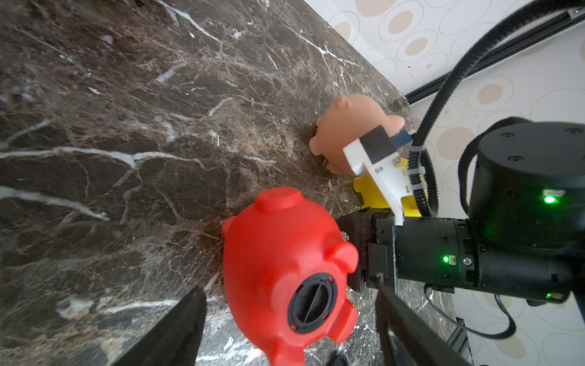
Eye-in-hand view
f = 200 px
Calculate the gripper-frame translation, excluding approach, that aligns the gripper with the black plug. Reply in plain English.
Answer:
Translate 1.4 cm right and 3.4 cm down.
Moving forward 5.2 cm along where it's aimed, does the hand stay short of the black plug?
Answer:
no
